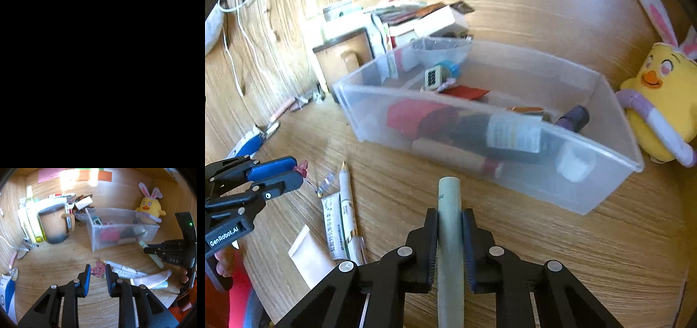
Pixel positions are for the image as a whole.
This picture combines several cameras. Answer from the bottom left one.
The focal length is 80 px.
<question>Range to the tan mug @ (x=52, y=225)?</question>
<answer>The camera is 17.5 centimeters from the tan mug @ (x=52, y=225).</answer>
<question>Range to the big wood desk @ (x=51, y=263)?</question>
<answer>The camera is 16.7 centimeters from the big wood desk @ (x=51, y=263).</answer>
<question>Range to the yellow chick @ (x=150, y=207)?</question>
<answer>The camera is 30.0 centimeters from the yellow chick @ (x=150, y=207).</answer>
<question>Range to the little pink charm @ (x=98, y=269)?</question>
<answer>The camera is 12.4 centimeters from the little pink charm @ (x=98, y=269).</answer>
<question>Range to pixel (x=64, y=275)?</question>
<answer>The camera is 14.9 centimeters from pixel (x=64, y=275).</answer>
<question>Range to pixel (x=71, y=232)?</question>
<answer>The camera is 27.4 centimeters from pixel (x=71, y=232).</answer>
